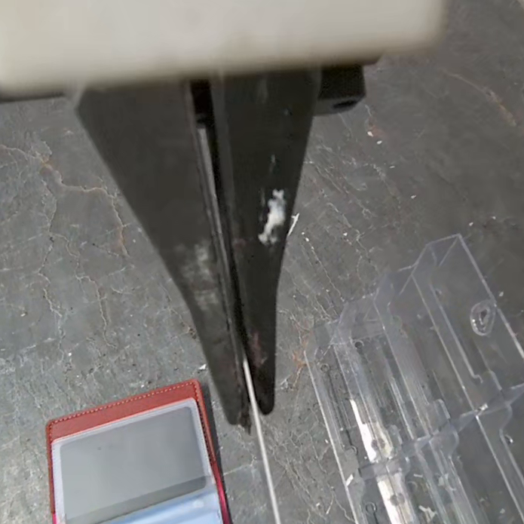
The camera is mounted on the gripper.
Do you know how wide the grey rectangle near (134,463) is?
5.6 centimetres
